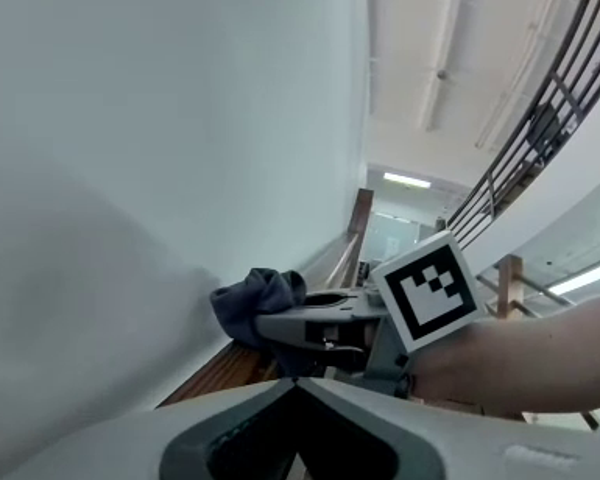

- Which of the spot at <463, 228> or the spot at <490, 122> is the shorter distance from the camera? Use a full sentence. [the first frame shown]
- When the spot at <463, 228> and the spot at <490, 122> are compared by distance to the camera, the closer is the spot at <463, 228>.
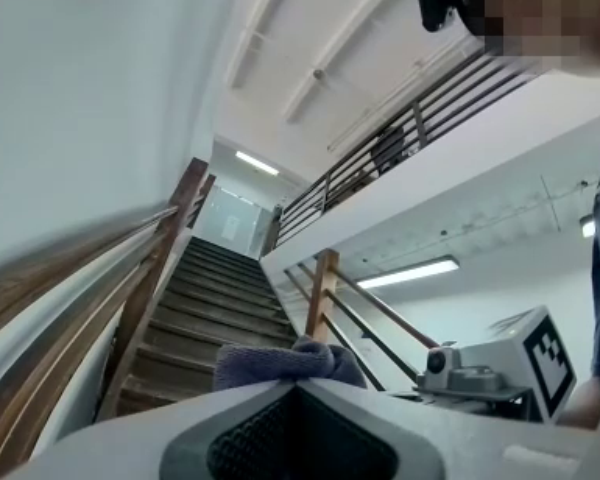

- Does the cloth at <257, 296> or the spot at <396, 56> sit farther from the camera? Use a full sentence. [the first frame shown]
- Ranking the cloth at <257, 296> and the spot at <396, 56> by depth, the farther comes out as the spot at <396, 56>.
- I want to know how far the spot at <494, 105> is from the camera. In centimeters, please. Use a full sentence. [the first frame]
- The spot at <494, 105> lies at roughly 312 cm from the camera.
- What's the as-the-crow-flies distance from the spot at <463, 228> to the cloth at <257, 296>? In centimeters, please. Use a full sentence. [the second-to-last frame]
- distance from the spot at <463, 228> to the cloth at <257, 296> is roughly 347 cm
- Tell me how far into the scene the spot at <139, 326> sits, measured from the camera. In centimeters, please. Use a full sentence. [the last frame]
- Seen from the camera, the spot at <139, 326> lies at a depth of 108 cm.
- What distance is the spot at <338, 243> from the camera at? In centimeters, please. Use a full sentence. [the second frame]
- The camera sees the spot at <338, 243> at a depth of 201 cm.
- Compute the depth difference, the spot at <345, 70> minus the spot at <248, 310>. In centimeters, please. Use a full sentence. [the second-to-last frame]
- Relative to the camera, the spot at <345, 70> is deeper than the spot at <248, 310> by 37 cm.
